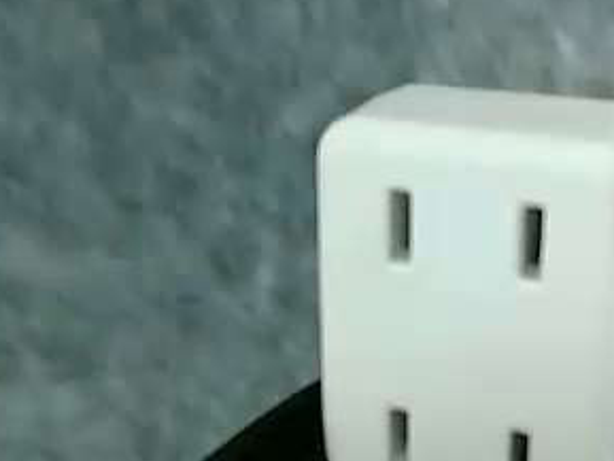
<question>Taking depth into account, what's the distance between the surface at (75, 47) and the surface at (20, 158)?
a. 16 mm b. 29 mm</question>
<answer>a</answer>
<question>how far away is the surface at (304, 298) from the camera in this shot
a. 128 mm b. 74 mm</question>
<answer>a</answer>
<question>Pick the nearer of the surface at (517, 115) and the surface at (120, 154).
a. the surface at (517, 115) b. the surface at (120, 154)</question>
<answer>a</answer>
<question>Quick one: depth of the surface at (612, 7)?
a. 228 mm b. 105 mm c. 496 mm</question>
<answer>b</answer>
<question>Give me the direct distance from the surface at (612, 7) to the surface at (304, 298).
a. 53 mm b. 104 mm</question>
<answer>a</answer>
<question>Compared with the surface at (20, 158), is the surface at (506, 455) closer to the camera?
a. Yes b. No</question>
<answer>a</answer>
